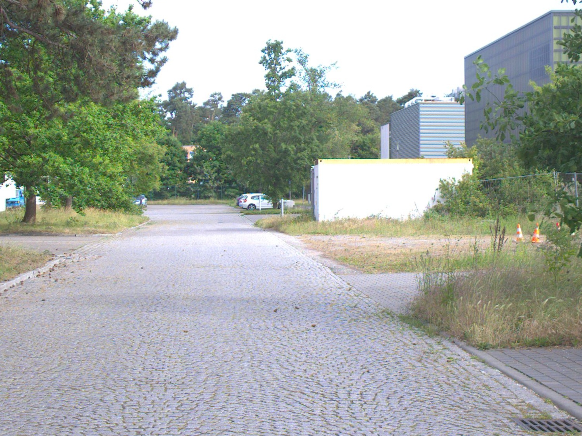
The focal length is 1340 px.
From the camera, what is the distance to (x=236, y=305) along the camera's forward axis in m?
18.4

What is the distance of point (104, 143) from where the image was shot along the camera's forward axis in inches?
2235

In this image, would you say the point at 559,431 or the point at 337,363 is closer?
the point at 559,431

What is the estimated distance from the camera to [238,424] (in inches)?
352

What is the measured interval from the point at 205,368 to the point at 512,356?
334cm

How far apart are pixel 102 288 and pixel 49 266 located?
17.8ft

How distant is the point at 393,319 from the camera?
1688cm

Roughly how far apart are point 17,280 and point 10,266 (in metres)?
2.09

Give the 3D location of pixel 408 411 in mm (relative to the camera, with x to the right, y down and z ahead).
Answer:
(866, 1413, 9910)

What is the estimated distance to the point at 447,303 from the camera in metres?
16.7

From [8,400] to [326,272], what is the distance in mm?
15718

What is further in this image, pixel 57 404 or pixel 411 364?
pixel 411 364

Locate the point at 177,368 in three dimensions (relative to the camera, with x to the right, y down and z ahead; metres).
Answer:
(-0.98, 1.30, 11.65)

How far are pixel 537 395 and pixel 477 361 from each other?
2106 mm

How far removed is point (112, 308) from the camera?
17.9 metres

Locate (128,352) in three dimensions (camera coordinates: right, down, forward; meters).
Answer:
(-1.57, 1.29, 12.96)

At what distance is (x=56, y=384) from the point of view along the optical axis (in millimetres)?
10805

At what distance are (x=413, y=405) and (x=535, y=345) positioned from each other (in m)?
4.17

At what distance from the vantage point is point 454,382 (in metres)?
11.3

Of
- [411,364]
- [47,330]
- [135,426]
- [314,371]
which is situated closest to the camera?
[135,426]

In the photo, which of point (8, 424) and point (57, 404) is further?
point (57, 404)

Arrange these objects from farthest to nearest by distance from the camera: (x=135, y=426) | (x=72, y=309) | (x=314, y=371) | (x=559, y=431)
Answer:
(x=72, y=309)
(x=314, y=371)
(x=559, y=431)
(x=135, y=426)

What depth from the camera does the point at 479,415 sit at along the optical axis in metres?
9.81
